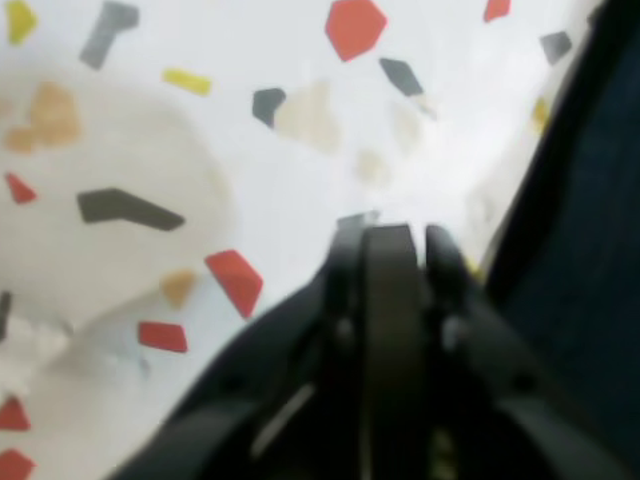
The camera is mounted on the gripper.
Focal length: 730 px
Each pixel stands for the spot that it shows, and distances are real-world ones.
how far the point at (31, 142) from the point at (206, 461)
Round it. 4 inches
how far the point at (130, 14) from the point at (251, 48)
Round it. 1 inch
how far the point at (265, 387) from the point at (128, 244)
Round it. 3 inches
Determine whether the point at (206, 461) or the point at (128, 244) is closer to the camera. the point at (206, 461)
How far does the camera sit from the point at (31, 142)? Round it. 6 inches
